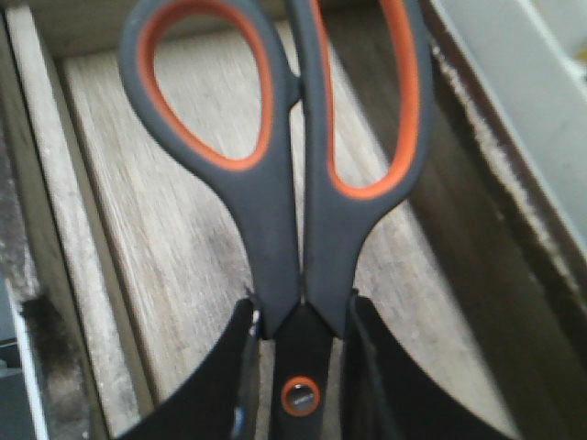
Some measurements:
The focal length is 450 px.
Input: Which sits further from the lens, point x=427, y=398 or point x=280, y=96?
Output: point x=280, y=96
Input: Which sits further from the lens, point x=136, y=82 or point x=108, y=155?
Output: point x=108, y=155
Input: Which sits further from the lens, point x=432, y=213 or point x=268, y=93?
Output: point x=432, y=213
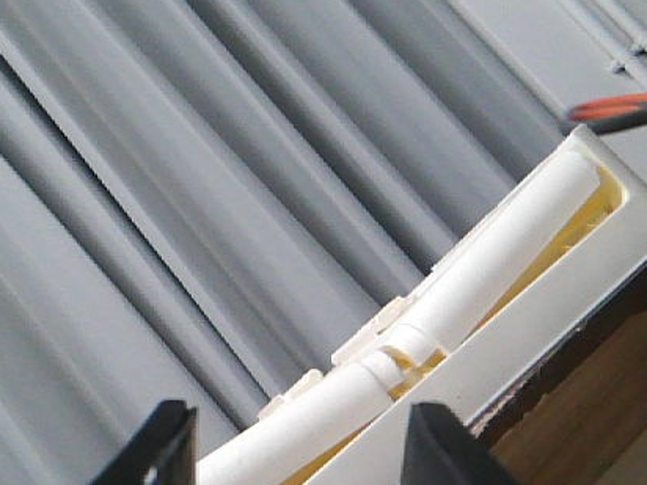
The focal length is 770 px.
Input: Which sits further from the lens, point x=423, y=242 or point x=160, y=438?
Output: point x=423, y=242
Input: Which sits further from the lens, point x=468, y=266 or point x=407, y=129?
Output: point x=407, y=129
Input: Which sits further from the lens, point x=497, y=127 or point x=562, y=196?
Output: point x=497, y=127
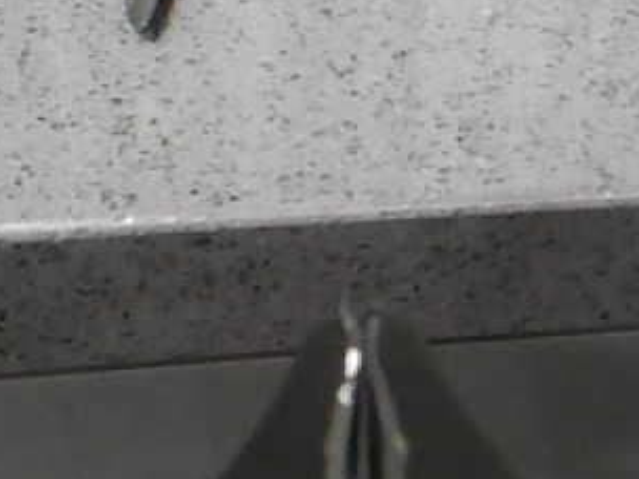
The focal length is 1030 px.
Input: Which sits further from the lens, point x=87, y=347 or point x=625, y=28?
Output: point x=625, y=28
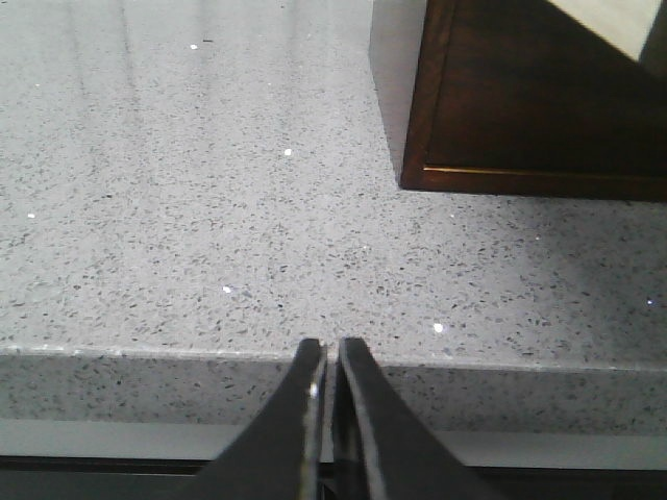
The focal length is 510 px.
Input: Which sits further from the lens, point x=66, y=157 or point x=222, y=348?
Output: point x=66, y=157
